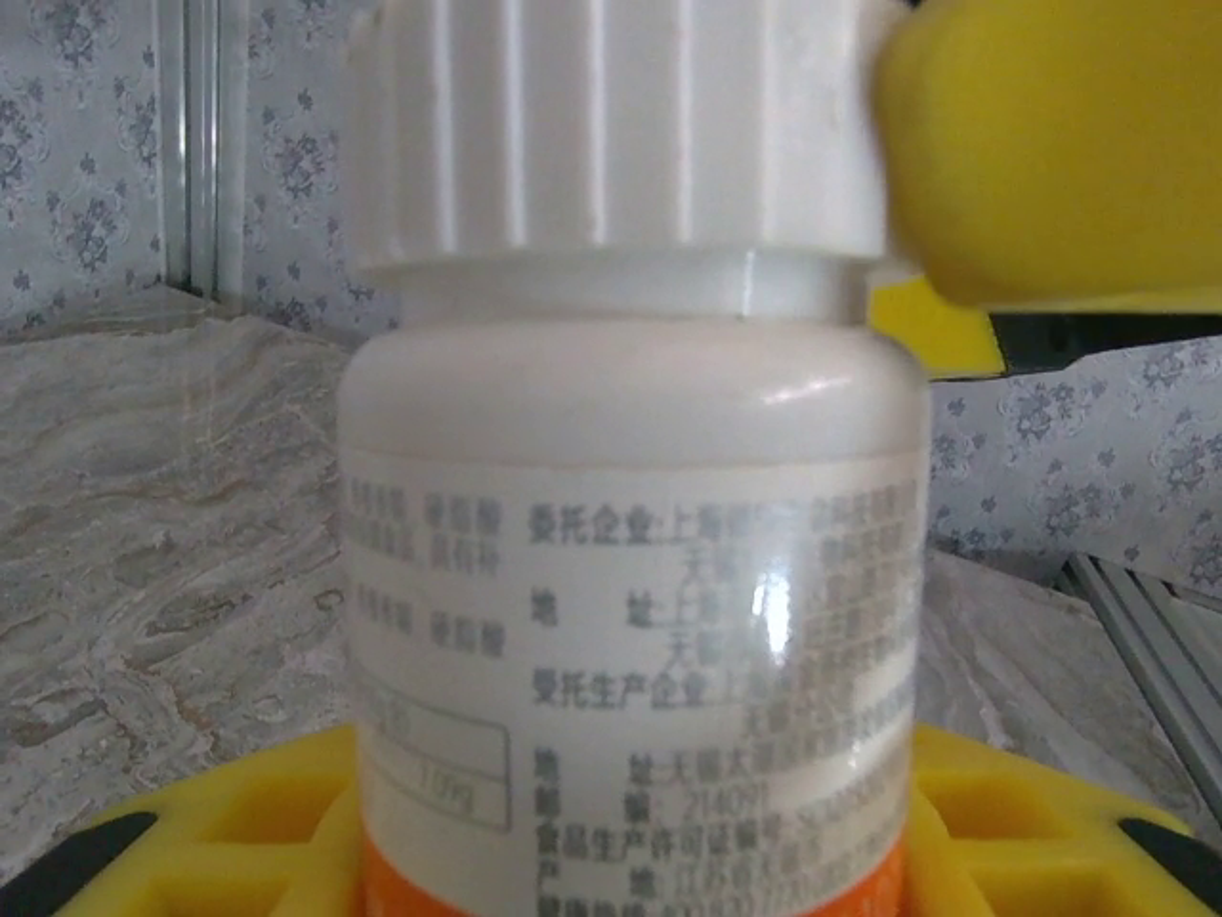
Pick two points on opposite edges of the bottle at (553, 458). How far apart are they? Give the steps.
True size ≈ 4.3 cm
Opposite edges: (340, 458), (927, 458)
Size in pixels = 927 - 340 = 587 px
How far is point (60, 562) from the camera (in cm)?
30.8
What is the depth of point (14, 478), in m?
0.341
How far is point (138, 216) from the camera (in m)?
0.541
